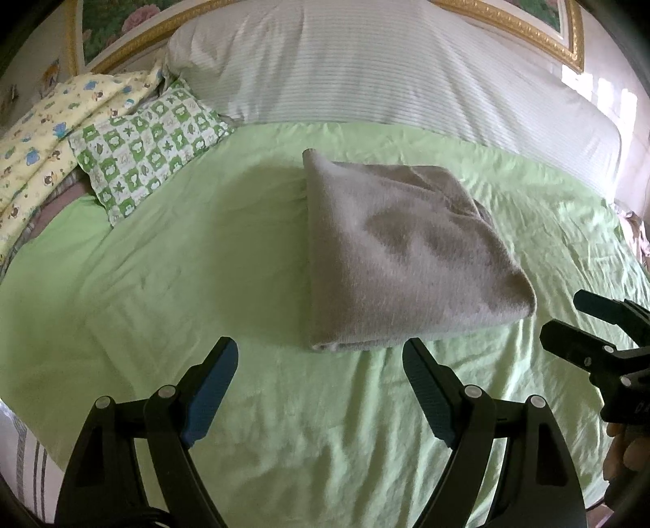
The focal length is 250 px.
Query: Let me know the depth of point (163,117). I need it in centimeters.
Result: I'd estimate 42.1 cm.
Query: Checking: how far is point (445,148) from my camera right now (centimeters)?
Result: I'd estimate 48.6 cm.
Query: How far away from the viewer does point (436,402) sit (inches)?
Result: 3.0 in from the camera.
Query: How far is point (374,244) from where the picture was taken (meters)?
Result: The camera is 0.247 m from point (374,244).
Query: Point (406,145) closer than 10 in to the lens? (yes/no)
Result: no
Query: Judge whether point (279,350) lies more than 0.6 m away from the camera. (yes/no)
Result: no
